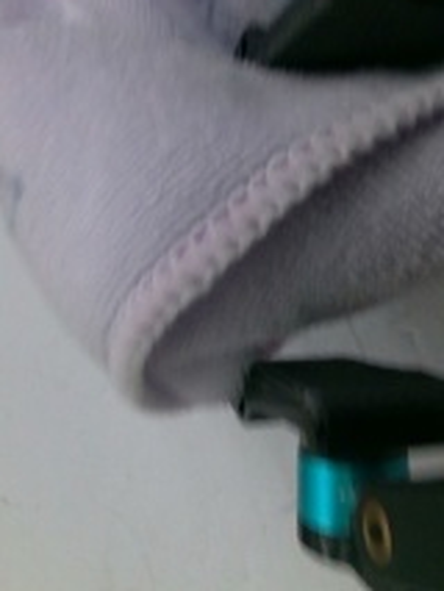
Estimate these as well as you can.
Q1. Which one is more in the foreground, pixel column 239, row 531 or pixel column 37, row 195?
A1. Pixel column 37, row 195 is in front.

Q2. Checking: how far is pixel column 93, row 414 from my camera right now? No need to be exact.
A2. Depth: 7 in.

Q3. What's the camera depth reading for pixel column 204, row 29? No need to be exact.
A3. Roughly 4 in.

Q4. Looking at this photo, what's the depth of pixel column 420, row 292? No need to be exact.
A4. Estimated at 5 in.

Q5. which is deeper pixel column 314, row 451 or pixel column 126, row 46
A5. Pixel column 126, row 46 is farther.

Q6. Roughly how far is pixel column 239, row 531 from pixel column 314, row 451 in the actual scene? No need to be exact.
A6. Approximately 3 in.

